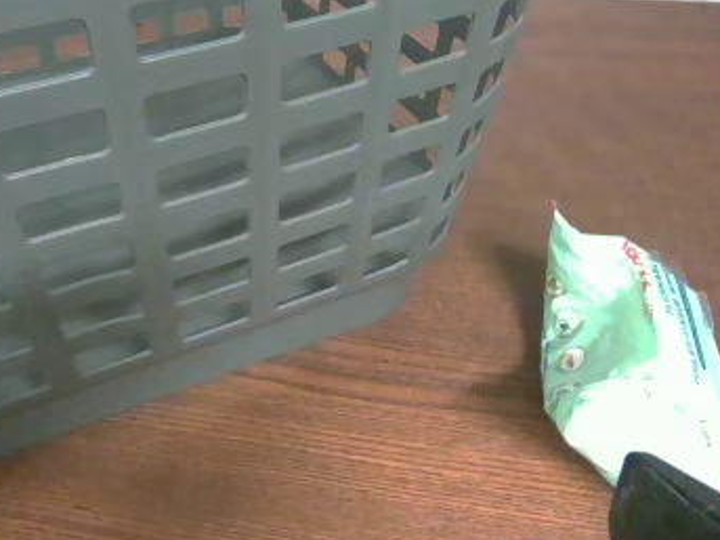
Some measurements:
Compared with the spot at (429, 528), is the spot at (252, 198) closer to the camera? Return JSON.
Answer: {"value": true}
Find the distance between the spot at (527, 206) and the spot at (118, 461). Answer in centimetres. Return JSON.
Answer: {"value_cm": 24.2}
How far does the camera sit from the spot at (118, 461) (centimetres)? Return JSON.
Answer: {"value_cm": 25.2}
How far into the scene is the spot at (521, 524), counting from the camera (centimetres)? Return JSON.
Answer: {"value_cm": 24.9}
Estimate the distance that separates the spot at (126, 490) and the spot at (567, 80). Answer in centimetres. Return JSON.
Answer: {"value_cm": 38.3}
